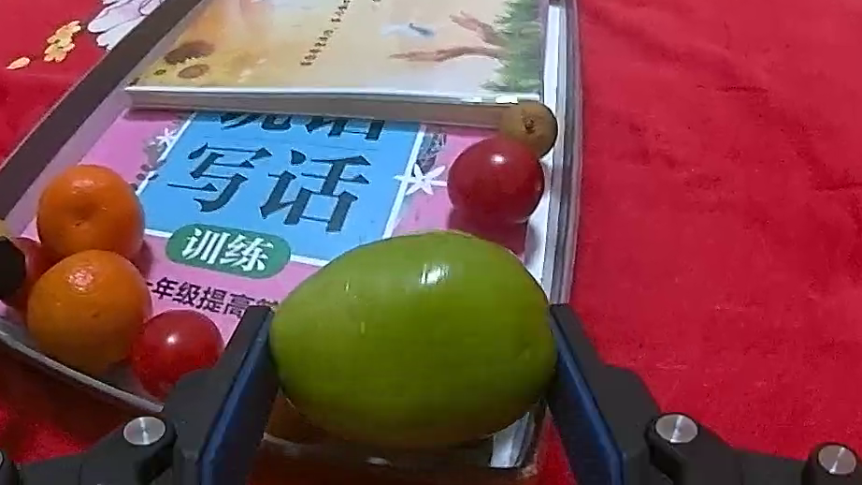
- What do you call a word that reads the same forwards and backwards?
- A palindrome
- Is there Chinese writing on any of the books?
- Yes, Chinese characters are printed on the book covers.
- teleop here, will the green fruit at [412, 340] fit between the pads at 3.1 centimetres open? Yes or no?
- No.
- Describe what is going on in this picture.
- A black gripper holds a large green fruit above a shallow box containing books with colourful covers. Small orange and red fruits sit in the box around the books, along with a little brown one. Everything rests on a bright red cloth.
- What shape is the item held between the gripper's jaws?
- It is a rounded oval, a bit like an egg.
